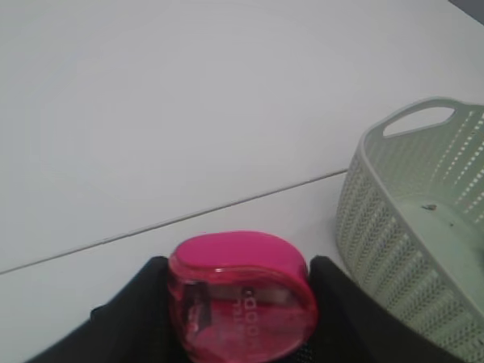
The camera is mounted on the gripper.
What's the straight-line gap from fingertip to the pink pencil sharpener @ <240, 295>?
18 millimetres
